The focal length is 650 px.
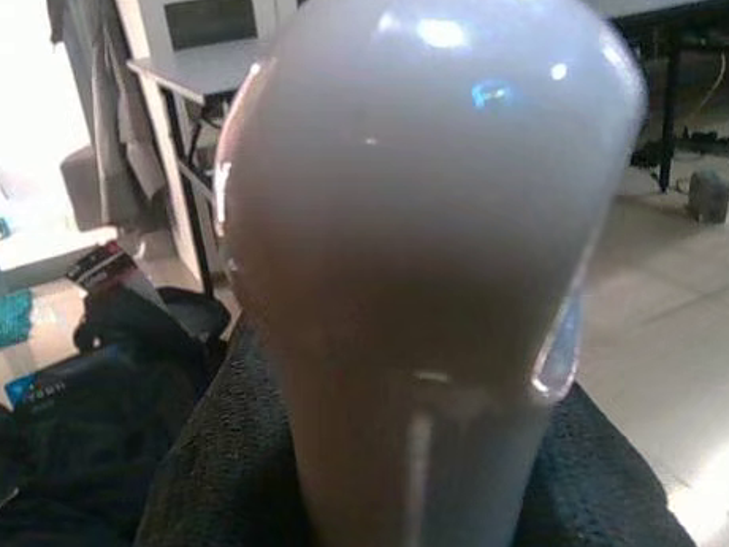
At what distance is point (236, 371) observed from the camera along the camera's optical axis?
0.066m

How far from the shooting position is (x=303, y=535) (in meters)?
0.058

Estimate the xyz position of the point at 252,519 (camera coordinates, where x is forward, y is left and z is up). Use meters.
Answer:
(0.055, 0.009, -0.021)

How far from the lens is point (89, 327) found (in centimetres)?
111.8

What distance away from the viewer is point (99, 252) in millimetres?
1158

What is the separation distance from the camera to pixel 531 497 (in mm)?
59

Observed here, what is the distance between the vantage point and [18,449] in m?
0.773

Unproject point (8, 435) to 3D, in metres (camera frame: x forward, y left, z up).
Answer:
(0.789, 0.446, -0.203)

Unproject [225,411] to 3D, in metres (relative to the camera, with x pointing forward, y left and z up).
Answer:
(0.062, 0.013, -0.013)

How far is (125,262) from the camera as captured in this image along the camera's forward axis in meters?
1.151

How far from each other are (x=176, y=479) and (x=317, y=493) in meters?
0.013

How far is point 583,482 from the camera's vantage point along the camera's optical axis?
0.059 m

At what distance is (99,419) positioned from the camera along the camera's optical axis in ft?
2.967
